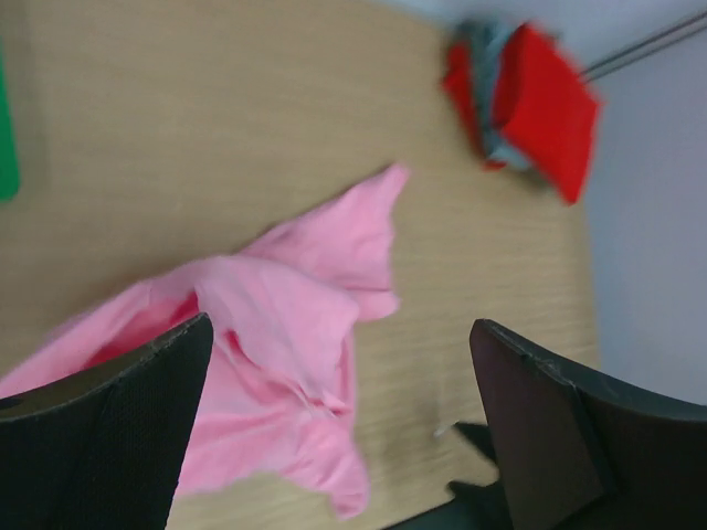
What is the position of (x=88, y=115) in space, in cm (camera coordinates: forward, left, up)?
(39.6, 24.5, 14.0)

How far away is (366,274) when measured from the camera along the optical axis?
549 mm

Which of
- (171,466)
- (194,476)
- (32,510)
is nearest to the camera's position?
(32,510)

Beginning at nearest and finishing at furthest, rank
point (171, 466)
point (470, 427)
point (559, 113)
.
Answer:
point (171, 466) → point (470, 427) → point (559, 113)

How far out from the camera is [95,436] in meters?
0.078

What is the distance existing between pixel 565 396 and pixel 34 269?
41.8cm

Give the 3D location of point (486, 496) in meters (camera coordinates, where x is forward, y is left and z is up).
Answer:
(0.416, -0.128, -0.221)

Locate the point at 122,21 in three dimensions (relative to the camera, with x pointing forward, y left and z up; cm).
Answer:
(42.0, 22.8, 24.1)

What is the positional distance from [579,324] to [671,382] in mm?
179

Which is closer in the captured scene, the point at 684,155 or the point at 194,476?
the point at 194,476

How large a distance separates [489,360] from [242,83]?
0.456m

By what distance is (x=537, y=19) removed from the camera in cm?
73.4

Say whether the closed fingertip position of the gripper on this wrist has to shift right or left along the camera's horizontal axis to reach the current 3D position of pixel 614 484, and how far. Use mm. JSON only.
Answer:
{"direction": "right", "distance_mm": 46}

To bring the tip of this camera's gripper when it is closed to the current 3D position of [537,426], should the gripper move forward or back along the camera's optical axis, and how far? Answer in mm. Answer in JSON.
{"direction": "back", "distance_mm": 52}

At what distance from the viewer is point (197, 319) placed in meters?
0.133

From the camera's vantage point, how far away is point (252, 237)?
1.552 feet

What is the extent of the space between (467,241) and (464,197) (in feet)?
0.226

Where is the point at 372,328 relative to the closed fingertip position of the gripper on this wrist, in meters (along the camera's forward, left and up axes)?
(0.400, -0.026, -0.059)

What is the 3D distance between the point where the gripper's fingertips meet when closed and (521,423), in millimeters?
65

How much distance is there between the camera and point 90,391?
3.15 inches

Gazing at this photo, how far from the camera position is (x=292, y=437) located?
467 mm

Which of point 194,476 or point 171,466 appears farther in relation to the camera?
point 194,476

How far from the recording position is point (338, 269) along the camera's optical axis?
52.8 cm

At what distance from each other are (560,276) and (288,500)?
603mm

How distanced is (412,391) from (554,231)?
1.418 feet

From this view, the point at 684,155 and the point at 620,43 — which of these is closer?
the point at 684,155

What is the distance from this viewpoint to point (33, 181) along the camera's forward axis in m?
0.368
